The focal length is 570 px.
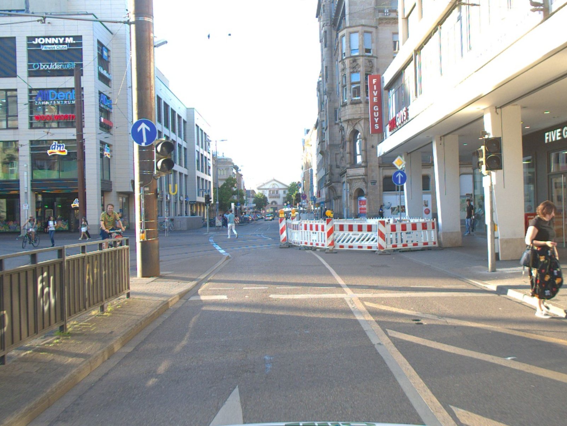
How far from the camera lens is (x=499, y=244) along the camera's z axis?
1598 cm

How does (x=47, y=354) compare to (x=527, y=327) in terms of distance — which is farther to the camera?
(x=527, y=327)

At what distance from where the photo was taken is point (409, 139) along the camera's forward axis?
22811 millimetres

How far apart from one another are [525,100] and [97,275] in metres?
12.1

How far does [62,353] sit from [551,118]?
1728 centimetres

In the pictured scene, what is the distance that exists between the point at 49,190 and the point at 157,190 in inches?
716

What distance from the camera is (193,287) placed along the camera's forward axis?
11781mm

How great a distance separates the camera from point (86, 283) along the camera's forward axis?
7427 mm

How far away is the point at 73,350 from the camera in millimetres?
5956

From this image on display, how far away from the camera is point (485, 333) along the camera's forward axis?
7.15 m

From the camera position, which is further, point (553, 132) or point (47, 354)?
point (553, 132)

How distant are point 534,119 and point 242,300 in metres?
13.2

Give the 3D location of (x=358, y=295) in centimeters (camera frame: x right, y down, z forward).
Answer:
(136, 142, 1032)

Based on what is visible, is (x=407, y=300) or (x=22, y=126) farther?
(x=22, y=126)

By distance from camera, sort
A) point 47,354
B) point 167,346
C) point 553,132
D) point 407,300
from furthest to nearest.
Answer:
1. point 553,132
2. point 407,300
3. point 167,346
4. point 47,354

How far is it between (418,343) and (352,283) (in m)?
5.49

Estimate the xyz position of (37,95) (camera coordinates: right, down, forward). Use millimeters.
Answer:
(-21694, -9854, 51167)

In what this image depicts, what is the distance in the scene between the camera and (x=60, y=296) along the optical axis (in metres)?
6.55

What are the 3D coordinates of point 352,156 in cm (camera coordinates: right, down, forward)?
(634, -497, 5255)

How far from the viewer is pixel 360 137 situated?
5120cm

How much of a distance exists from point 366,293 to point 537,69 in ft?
19.0

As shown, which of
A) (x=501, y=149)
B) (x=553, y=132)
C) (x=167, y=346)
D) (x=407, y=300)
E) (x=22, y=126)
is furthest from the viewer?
(x=22, y=126)

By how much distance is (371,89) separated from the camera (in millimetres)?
28763
